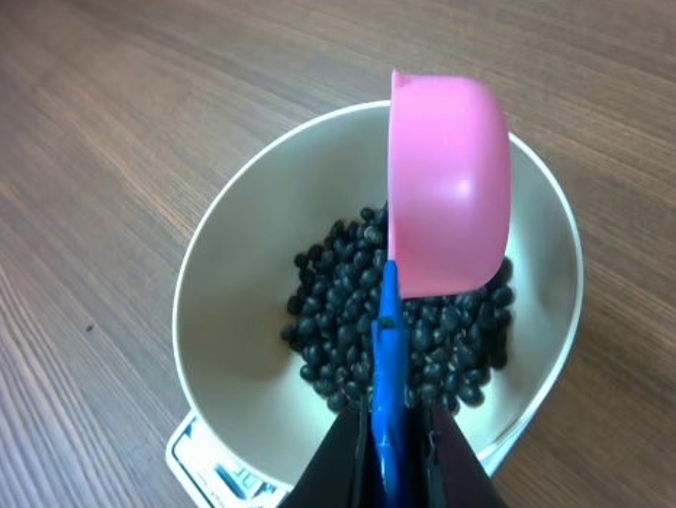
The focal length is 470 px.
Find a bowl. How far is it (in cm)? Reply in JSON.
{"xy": [305, 185], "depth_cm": 24.4}
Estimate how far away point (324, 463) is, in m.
0.07
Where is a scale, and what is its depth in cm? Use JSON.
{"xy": [227, 492], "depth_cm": 25.0}
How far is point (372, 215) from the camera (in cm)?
25.8
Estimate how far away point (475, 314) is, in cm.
22.2
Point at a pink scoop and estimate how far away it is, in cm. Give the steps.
Location: (450, 137)
Edge pixels: (389, 185), (509, 185)
Size in pixels = 509 - 389 = 120 px
Real size ≈ 3.5 cm
Depth = focal length * real size / size in pixels = 470 * 3.5 / 120 = 13.7 cm
